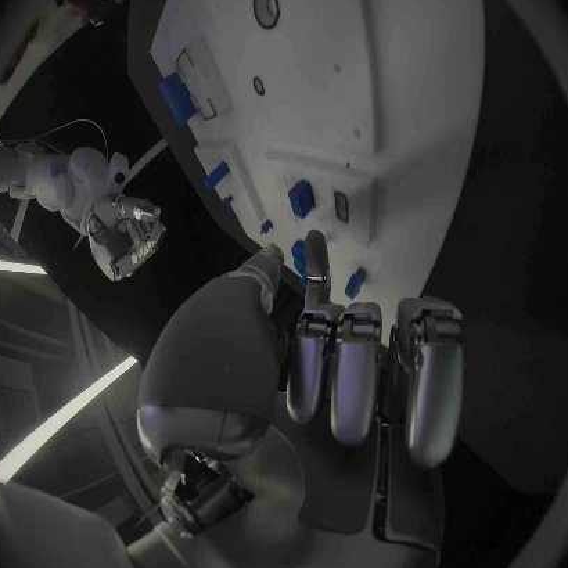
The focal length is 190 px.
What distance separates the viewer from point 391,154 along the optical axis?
0.087m

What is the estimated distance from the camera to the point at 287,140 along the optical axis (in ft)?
0.432

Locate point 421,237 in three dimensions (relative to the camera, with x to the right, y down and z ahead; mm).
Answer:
(92, -25, 105)

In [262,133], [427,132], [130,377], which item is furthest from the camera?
[130,377]

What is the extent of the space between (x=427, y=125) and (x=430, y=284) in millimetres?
103

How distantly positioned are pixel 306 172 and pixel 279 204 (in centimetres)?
9.4

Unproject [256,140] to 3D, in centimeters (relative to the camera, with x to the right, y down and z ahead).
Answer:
(-2.8, -11.9, 17.2)

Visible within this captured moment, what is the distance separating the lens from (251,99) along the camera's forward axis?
124 mm

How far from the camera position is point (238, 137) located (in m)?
0.191

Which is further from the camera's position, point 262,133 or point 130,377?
point 130,377

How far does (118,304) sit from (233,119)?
1.411m

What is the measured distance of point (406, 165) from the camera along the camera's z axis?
8.4 cm

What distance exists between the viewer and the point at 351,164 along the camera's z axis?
113 mm

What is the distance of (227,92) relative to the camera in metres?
0.146

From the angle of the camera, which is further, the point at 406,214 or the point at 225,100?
the point at 225,100

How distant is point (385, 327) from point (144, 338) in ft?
5.189

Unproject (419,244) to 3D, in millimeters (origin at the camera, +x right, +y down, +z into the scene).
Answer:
(94, -22, 110)

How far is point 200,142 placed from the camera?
0.280 metres

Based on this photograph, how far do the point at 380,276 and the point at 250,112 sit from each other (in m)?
0.176

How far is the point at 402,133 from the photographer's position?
0.243 ft

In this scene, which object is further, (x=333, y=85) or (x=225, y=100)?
(x=225, y=100)

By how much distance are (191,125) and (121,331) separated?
1.417m

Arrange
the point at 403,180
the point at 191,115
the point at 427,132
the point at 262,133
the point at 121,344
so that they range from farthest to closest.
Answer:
the point at 121,344
the point at 191,115
the point at 262,133
the point at 403,180
the point at 427,132
